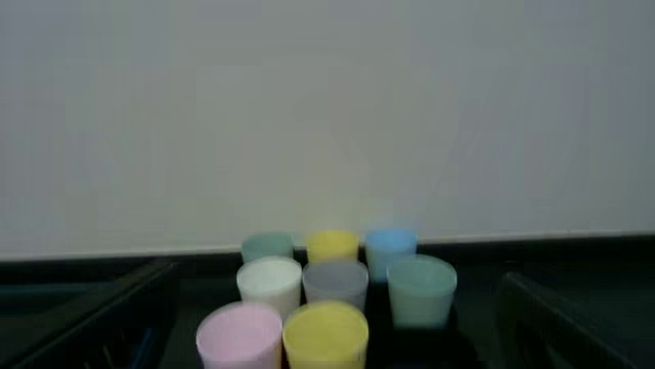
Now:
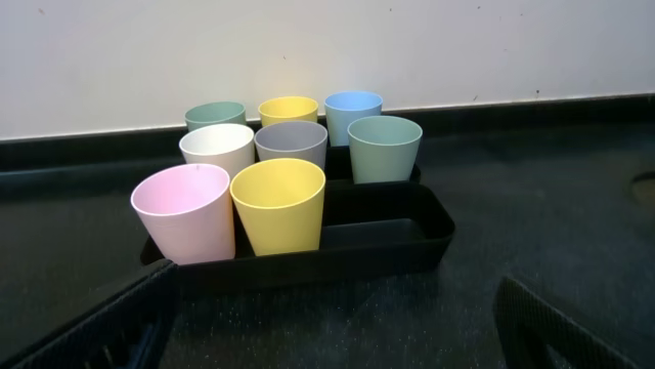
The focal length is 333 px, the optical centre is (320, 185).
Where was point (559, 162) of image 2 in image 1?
[601, 303]
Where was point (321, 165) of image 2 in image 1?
[362, 305]
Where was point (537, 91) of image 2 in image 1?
[568, 226]
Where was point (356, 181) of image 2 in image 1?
[395, 324]
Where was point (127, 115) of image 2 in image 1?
[189, 240]
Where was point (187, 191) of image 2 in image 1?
[244, 333]
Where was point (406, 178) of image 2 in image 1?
[444, 325]
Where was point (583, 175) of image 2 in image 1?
[631, 322]
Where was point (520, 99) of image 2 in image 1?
[551, 233]
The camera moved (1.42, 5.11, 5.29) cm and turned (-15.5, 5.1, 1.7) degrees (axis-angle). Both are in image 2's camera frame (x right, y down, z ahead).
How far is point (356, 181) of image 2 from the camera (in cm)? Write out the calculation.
In image 1: (395, 324)
Lens distortion: small
With the camera's turn undone = (395, 324) rotated by (15.5, -5.1, -1.7) degrees = (363, 224)
Parallax in y = 224 − 181 = 43 px
Pixels from centre = 224 − 185 = 39 px
Depth = (focal length × move down − pixels from centre × move ahead) / parallax = (333 × 5.11 − 39 × 5.29) / 43 = (1701.63 − 206.31) / 43 = 1495.32 / 43 = 34.8 cm
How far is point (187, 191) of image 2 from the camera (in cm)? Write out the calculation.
In image 1: (244, 333)
Lens distortion: small
With the camera's turn undone = (244, 333) rotated by (15.5, -5.1, -1.7) degrees = (222, 239)
Parallax in y = 239 − 191 = 48 px
Pixels from centre = 239 − 185 = 54 px
Depth = (focal length × move down − pixels from centre × move ahead) / parallax = (333 × 5.11 − 54 × 5.29) / 48 = (1701.63 − 285.66) / 48 = 1415.97 / 48 = 29.5 cm
